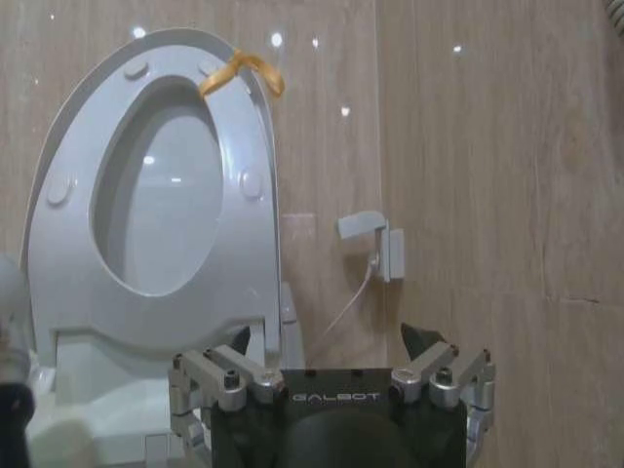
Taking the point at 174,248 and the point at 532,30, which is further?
the point at 174,248

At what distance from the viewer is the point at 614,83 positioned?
0.255m

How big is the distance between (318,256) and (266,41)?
1.548 ft

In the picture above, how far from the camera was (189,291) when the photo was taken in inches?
18.37

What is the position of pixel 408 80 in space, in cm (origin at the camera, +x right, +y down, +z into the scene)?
(20.6, -25.8, 68.0)

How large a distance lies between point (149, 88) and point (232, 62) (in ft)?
0.501

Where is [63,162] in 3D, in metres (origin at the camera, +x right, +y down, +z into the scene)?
(-0.398, -0.091, 0.496)

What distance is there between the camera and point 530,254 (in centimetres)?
34.8

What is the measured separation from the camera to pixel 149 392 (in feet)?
1.553

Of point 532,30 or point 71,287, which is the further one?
point 71,287

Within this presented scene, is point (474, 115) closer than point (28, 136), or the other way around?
point (474, 115)

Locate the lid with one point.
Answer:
(161,194)

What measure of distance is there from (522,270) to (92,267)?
576 mm

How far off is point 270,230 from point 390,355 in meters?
0.444

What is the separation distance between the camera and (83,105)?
0.538 metres

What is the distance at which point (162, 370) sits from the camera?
1.601ft

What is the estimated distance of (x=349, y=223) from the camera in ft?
2.452

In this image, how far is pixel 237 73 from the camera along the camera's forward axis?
57.9 cm
